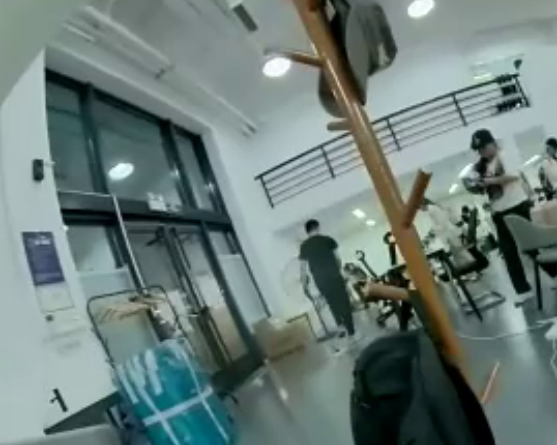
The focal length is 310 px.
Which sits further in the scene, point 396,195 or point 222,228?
point 222,228

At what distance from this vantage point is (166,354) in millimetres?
2039

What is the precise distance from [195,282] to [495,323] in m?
3.759

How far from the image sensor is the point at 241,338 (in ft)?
14.997

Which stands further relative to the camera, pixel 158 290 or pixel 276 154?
pixel 276 154

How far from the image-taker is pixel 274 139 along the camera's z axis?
6.842m

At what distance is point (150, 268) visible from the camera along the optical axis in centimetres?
397.9

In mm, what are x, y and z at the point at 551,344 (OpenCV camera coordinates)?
(1516, 641, 1204)

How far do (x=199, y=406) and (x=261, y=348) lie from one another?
2675mm

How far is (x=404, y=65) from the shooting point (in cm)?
595.6

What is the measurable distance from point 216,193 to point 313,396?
14.230 ft

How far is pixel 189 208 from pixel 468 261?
4052mm

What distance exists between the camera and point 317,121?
21.425ft

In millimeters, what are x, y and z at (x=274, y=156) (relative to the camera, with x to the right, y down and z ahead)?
(-109, -1367, 6825)

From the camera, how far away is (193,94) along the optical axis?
5.684m

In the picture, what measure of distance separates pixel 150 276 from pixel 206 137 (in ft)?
10.334

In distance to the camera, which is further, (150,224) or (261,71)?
(261,71)

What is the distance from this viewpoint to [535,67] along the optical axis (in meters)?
4.412

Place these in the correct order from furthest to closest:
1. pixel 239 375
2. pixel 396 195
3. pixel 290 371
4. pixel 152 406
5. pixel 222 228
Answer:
pixel 222 228 → pixel 239 375 → pixel 290 371 → pixel 152 406 → pixel 396 195

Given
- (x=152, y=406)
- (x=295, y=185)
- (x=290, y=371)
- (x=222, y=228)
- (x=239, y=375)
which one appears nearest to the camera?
(x=152, y=406)

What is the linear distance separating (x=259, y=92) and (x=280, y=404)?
226.53 inches

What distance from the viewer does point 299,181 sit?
21.789 ft

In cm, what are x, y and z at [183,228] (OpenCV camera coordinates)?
(-139.2, 6.5, 485.4)
